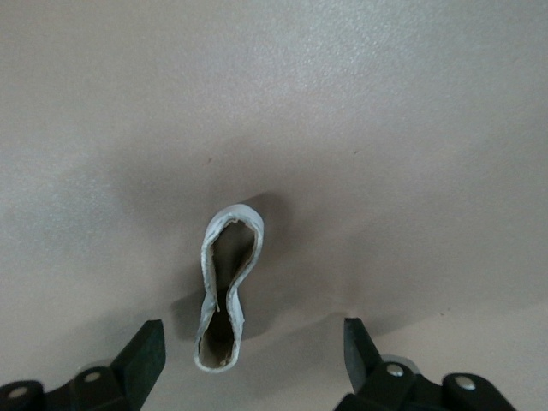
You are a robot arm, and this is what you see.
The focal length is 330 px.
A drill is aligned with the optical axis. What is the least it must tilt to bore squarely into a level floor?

approx. 14 degrees

